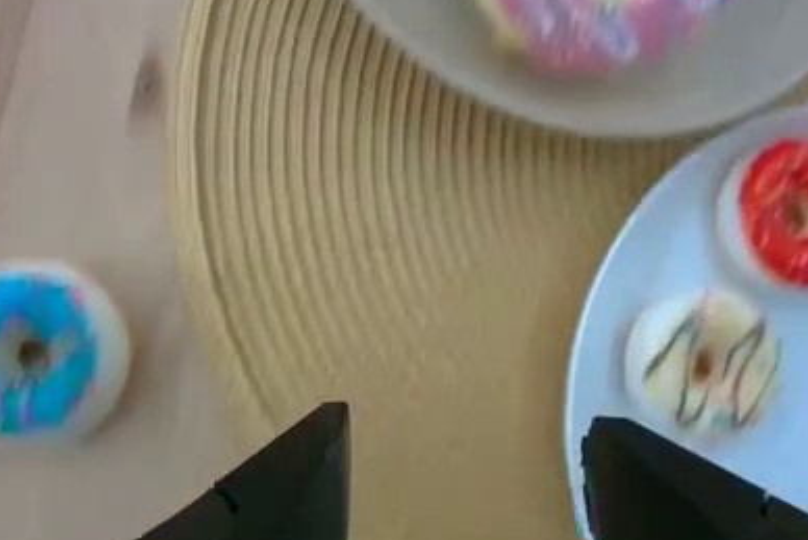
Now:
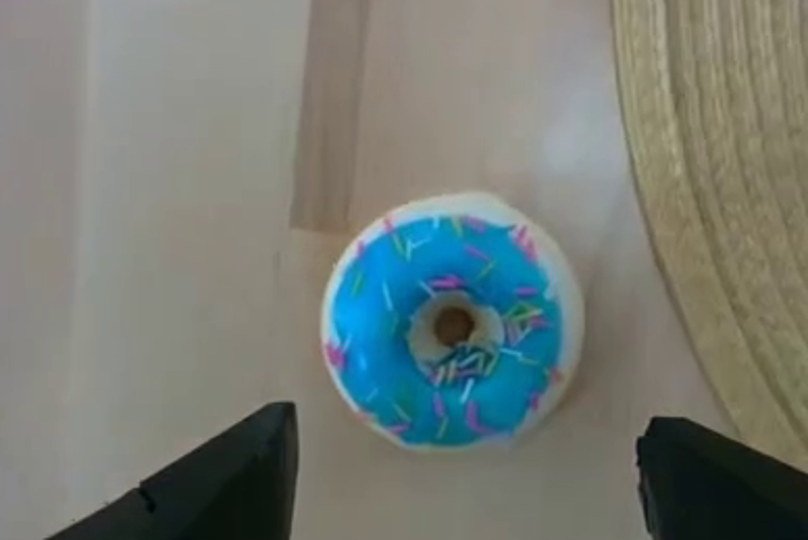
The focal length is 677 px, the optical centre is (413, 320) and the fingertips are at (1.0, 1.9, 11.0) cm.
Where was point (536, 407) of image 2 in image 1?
[76, 408]
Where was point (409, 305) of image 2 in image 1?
out of view
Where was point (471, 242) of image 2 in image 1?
[37, 296]
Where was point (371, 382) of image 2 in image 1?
out of view
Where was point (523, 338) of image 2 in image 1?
[66, 362]
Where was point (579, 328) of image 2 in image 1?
[125, 360]
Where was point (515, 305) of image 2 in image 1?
[63, 340]
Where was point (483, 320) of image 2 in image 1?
[44, 349]
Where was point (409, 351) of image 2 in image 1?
out of view
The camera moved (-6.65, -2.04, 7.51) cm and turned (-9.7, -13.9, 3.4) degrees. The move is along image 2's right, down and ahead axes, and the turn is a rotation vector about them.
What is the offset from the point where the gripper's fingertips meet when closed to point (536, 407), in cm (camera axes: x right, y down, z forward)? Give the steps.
Match in image 1: (76, 408)
Lens distortion: small
Without the rotation = (76, 408) rotated by (9.7, 13.9, -3.4) degrees = (266, 303)
Shift in x = 266 - 536 = -270 px
Pixels from centre = 266 - 413 = -147 px
Depth = (focal length × move right - pixels from centre × move ahead) / shift = (677 × (-6.65) - (-147) × 7.51) / (-270) = (-4502.05 - (-1103.97)) / (-270) = -3398.08 / (-270) = 12.6 cm
Right of the camera = (x - centre x) × depth / focal length = (536 - 413) × 12.6 / 677 = 2.3 cm
Down from the camera = (y - centre y) × depth / focal length = (407 - 320) × 12.6 / 677 = 1.6 cm
From the fingertips = (right, down, depth) - fingertips = (2.3, 1.6, 12.6) - (1.0, 1.9, 11.0) = (1.3, -0.3, 1.6) cm
Between the fingers? no
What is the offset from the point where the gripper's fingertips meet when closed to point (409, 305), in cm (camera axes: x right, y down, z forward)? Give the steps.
Match in image 1: out of view, so can't triangulate
Depth ≈ 12.4 cm
Right of the camera = (x - centre x) × depth / focal length = (409 - 413) × 12.4 / 677 = -0.1 cm
Down from the camera = (y - centre y) × depth / focal length = (305 - 320) × 12.4 / 677 = -0.3 cm
From the fingertips = (right, down, depth) - fingertips = (-0.1, -0.3, 12.4) - (1.0, 1.9, 11.0) = (-1.1, -2.2, 1.4) cm
Between the fingers? no
